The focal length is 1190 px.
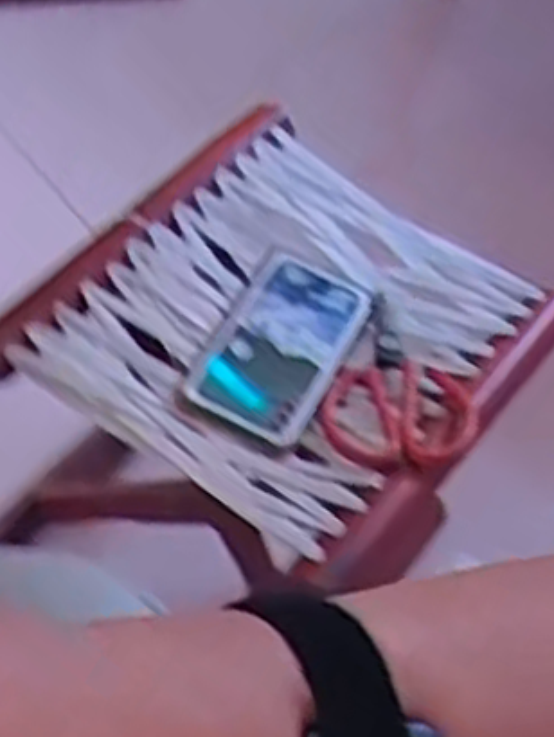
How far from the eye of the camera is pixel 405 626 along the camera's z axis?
280 millimetres

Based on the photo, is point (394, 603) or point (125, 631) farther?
point (394, 603)

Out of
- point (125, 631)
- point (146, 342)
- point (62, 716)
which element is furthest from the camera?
point (146, 342)

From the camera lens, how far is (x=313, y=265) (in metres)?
0.82

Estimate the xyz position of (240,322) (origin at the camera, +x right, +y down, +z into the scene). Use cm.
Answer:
(-2.4, -2.9, 76.9)

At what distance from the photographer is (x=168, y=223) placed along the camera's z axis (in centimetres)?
80.9

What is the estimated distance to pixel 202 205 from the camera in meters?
0.83

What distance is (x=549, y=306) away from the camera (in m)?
0.82

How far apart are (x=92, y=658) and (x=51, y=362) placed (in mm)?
486

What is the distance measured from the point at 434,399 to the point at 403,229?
172 millimetres

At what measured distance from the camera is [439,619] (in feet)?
0.94

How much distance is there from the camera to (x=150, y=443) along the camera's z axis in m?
0.69

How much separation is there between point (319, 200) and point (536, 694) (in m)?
0.61

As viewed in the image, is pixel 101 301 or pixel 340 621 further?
pixel 101 301

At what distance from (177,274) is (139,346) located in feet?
0.22

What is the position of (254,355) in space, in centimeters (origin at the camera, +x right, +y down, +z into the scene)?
(-1.4, -0.8, 74.6)

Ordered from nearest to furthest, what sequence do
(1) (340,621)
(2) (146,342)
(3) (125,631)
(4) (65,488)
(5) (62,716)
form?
(5) (62,716) → (3) (125,631) → (1) (340,621) → (2) (146,342) → (4) (65,488)

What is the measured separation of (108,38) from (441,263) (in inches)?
33.56

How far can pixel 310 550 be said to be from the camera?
65.2 cm

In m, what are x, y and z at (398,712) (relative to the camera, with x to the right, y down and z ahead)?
(0.026, 0.075, 0.261)

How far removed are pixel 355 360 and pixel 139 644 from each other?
55.4 centimetres

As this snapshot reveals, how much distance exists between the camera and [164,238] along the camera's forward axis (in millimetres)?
796

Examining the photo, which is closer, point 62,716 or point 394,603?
point 62,716
